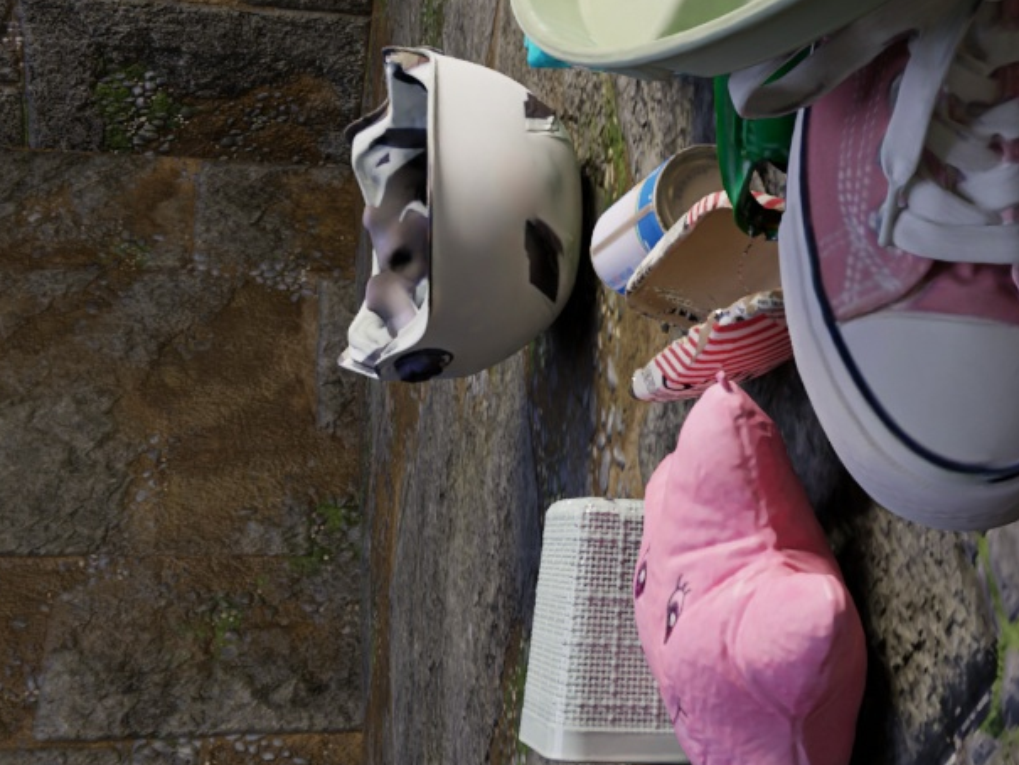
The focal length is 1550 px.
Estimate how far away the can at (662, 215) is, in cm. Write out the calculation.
Opposite edges: (593, 268), (717, 156)
Real span: about 8.0 cm
Span in pixels = sqrt((717 - 593)^2 + (268 - 156)^2) = 167 px
Depth = focal length * real span / span in pixels = 1550 * 8.0 / 167 = 74.3 cm
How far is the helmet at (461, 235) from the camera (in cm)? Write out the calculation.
Opposite edges: (423, 47), (423, 382)
Real span: about 22.9 cm
Span in pixels = 382 - 47 = 335 px
Depth = focal length * real span / span in pixels = 1550 * 22.9 / 335 = 106.0 cm
